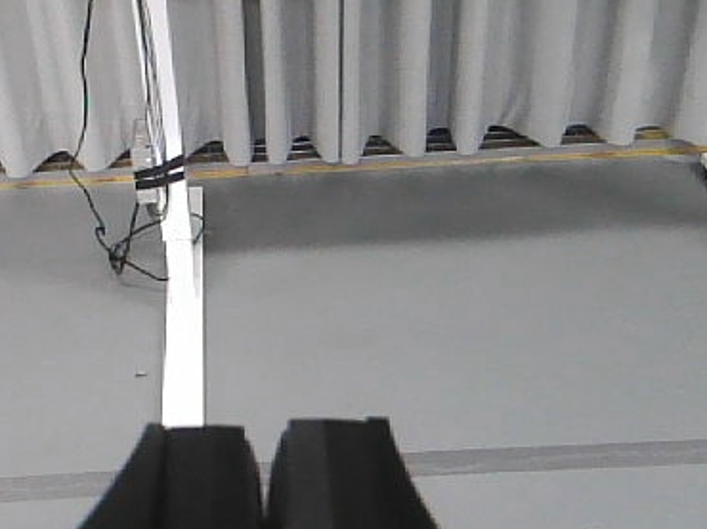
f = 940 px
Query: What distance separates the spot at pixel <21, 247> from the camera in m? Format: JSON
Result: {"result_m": 1.69}
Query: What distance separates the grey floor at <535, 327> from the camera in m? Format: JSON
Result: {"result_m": 1.55}
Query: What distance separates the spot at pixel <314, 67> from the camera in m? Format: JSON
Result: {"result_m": 1.82}
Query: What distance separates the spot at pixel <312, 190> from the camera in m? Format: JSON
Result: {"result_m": 1.88}
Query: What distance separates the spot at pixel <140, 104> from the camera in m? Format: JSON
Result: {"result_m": 1.84}
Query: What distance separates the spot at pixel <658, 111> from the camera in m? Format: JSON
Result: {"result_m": 2.00}
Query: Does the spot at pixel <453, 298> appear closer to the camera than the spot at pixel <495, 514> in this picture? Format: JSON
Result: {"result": false}
